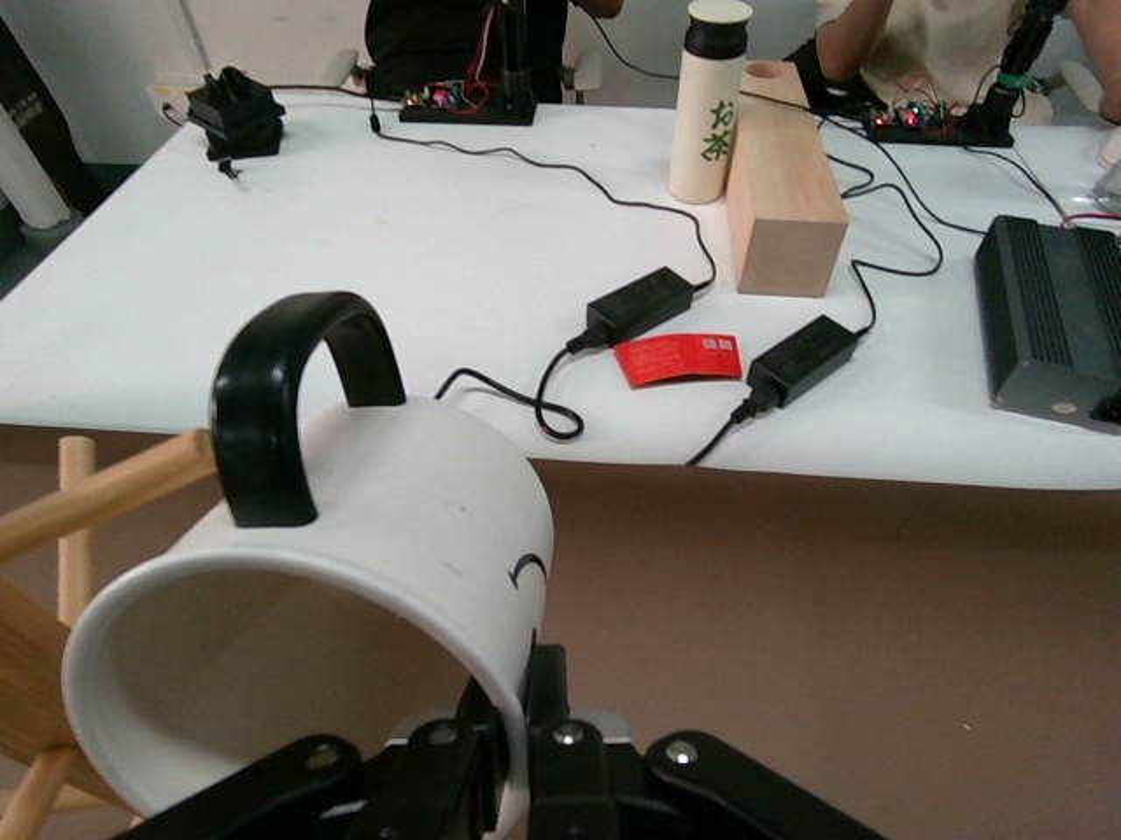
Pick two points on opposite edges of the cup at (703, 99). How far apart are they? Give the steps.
True size ~ 6.3 cm
Endpoints: (679, 96), (735, 104)
Apparent size = sqrt((735 - 679)**2 + (104 - 96)**2) = 57 px
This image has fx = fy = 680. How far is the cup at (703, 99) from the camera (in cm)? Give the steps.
Depth = focal length * true size / apparent size = 680 * 6.3 / 57 = 75.2 cm
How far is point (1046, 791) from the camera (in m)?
0.400
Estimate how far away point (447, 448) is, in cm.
16.0
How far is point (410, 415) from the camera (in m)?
0.169
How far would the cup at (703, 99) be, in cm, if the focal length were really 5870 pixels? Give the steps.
Depth = focal length * true size / apparent size = 5870 * 6.3 / 57 = 648.8 cm
